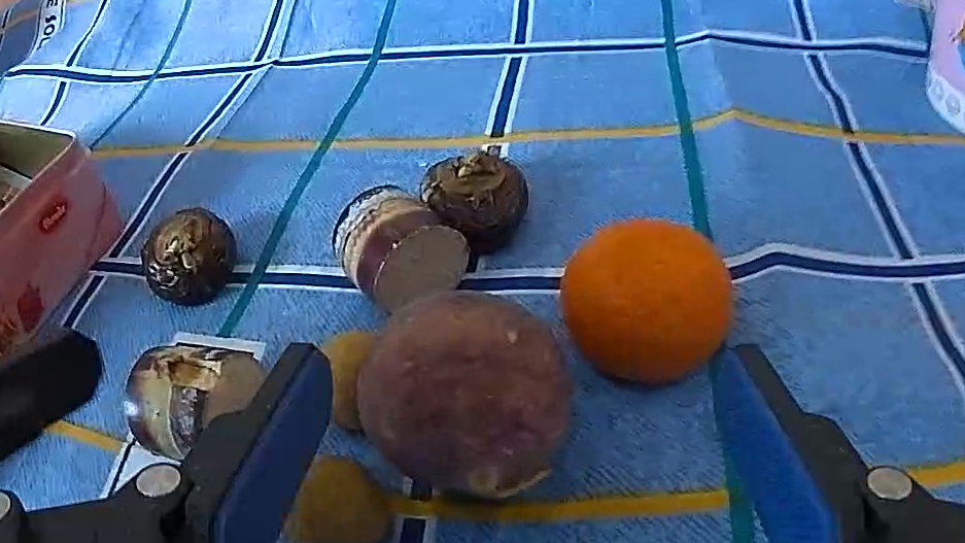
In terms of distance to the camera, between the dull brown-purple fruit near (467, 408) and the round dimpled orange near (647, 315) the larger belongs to the round dimpled orange.
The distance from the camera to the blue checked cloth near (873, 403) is 14.5 cm.
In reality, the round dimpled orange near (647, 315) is 4.7 cm wide.
